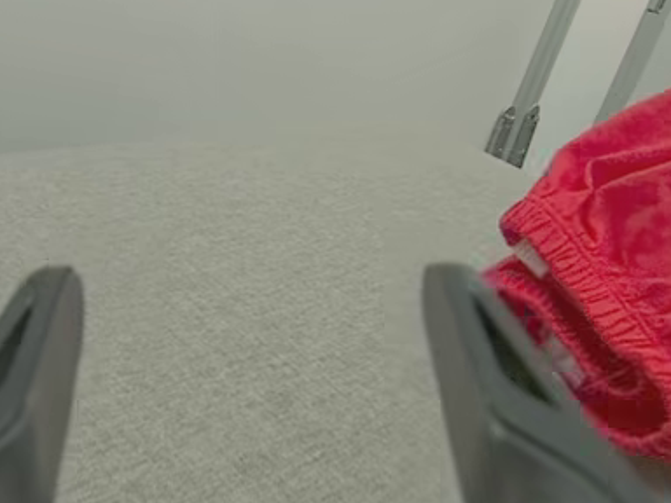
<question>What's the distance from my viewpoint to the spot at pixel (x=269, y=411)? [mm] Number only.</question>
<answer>283</answer>
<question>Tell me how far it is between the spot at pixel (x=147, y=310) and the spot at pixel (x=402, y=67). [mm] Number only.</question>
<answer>843</answer>
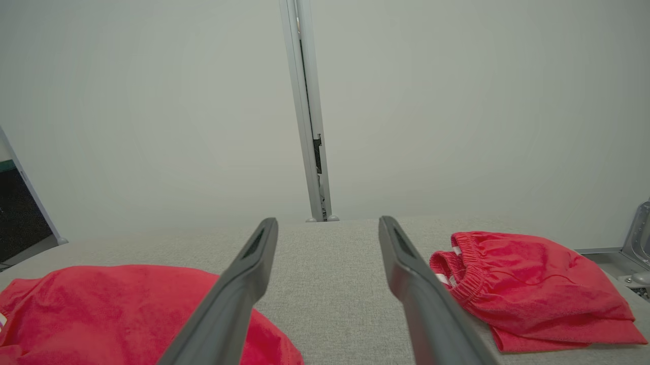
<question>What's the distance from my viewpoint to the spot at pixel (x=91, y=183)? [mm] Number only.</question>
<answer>801</answer>
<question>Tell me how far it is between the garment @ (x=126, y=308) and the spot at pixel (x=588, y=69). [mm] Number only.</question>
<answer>1040</answer>
